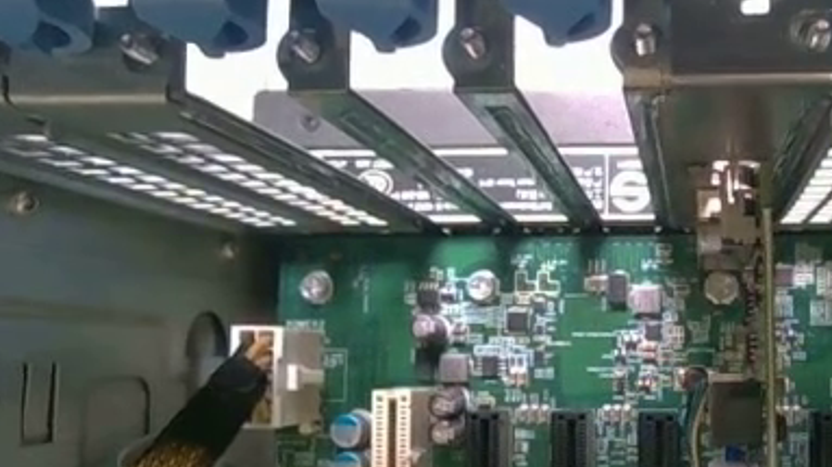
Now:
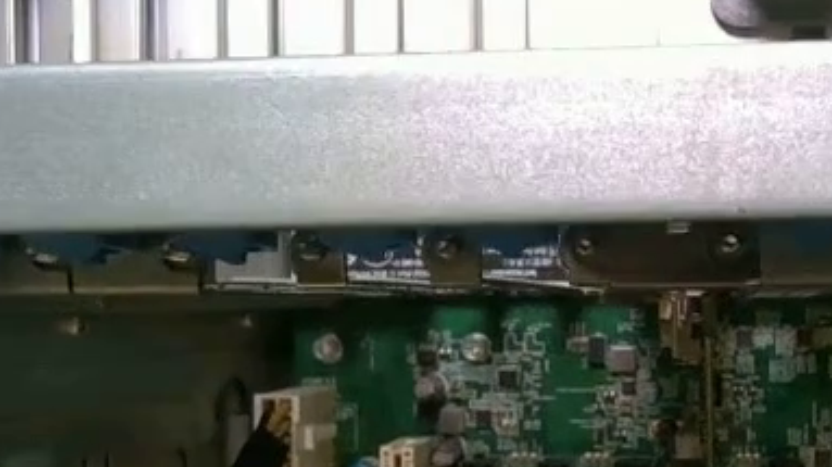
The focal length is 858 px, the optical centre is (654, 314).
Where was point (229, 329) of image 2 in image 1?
[205, 253]
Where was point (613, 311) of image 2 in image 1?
[637, 247]
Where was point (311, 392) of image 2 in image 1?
[297, 331]
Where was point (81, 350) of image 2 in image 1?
[29, 233]
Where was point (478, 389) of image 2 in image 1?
[485, 333]
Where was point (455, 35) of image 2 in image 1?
out of view
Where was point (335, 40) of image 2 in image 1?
out of view
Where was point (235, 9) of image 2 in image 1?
out of view
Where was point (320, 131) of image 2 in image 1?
out of view
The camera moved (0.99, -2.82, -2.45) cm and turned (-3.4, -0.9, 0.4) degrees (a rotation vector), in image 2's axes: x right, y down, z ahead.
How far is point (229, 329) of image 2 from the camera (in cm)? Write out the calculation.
Same point in image 1: (205, 253)
Lens distortion: small
With the camera's turn undone = (205, 253) rotated by (3.4, 0.9, -0.4) degrees = (219, 205)
Parallax in y = 205 - 329 = -124 px
Pixels from centre = 205 - 314 = -109 px
Depth = (focal length × move down - pixels from centre × move ahead) / parallax = (858 × (-2.82) - (-109) × (-2.45)) / (-124) = (-2419.56 - 267.05) / (-124) = -2686.61 / (-124) = 21.7 cm
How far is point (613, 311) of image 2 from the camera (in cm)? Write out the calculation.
Same point in image 1: (637, 247)
Lens distortion: small
With the camera's turn undone = (637, 247) rotated by (3.4, 0.9, -0.4) degrees = (650, 196)
Parallax in y = 196 - 311 = -115 px
Pixels from centre = 196 - 314 = -118 px
Depth = (focal length × move down - pixels from centre × move ahead) / parallax = (858 × (-2.82) - (-118) × (-2.45)) / (-115) = (-2419.56 - 289.1) / (-115) = -2708.66 / (-115) = 23.6 cm
